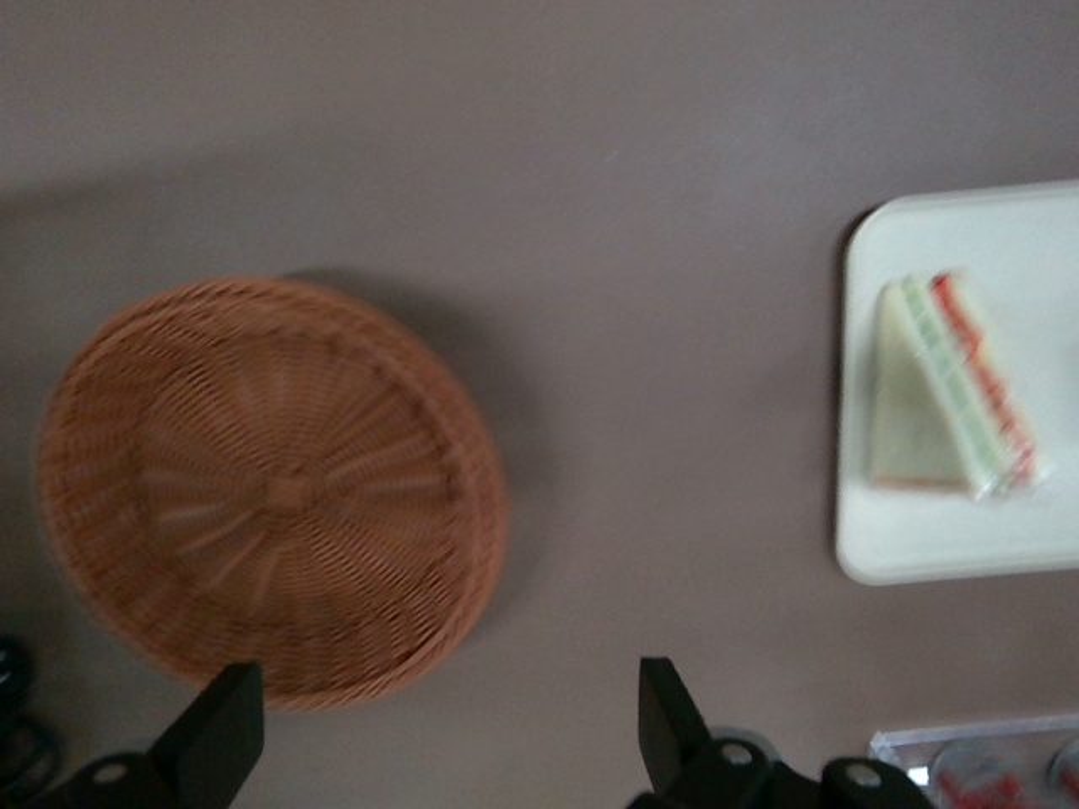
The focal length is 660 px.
The tray at <1012, 550> is the destination. Which way should the basket at <272, 489> be pushed: left or right?
A) left
B) right
Answer: B
Is the basket at <272, 489> narrow enough to fit between fingers that open to 6 inches?
A) Yes
B) No
Answer: B
